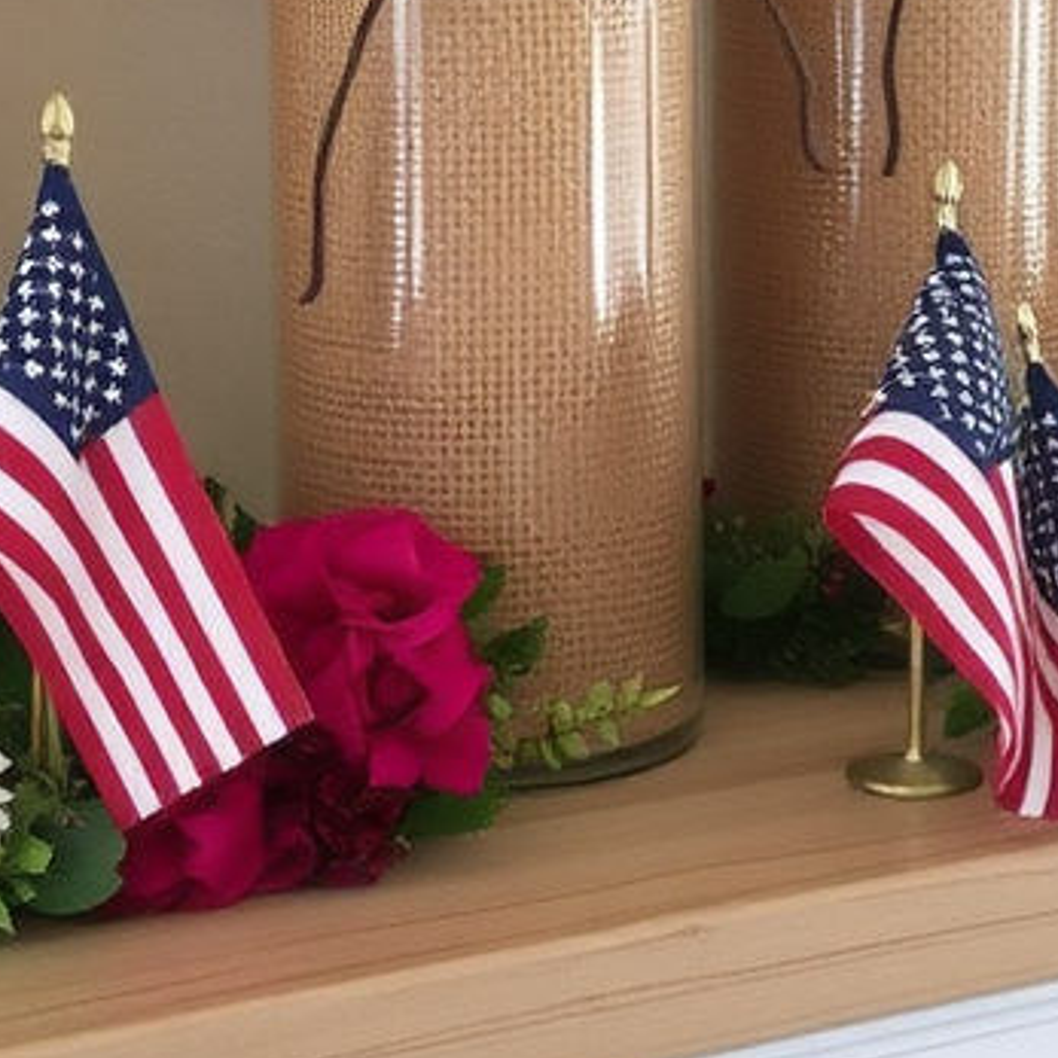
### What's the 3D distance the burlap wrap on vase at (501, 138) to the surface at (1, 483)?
Approximately 6.8 inches.

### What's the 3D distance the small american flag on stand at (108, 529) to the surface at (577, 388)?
Approximately 6.4 inches.

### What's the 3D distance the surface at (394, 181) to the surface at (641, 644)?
Approximately 5.4 inches.

